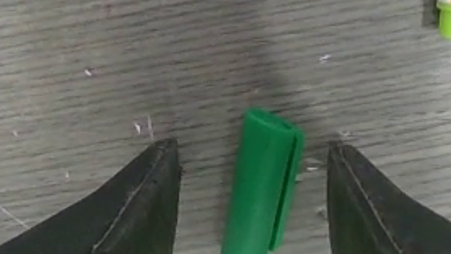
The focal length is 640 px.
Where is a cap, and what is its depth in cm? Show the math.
Location: (272, 142)
Endpoints: (232, 193), (291, 203)
Size in pixels = √((291 − 232)² + (203 − 193)²) = 60 px
Actual size ≈ 1.4 cm
Distance from the camera = focal length × actual size ÷ size in pixels = 640 × 1.4 ÷ 60 = 14.9 cm
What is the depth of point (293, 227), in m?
0.156
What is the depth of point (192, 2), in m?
0.141
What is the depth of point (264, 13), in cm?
14.2
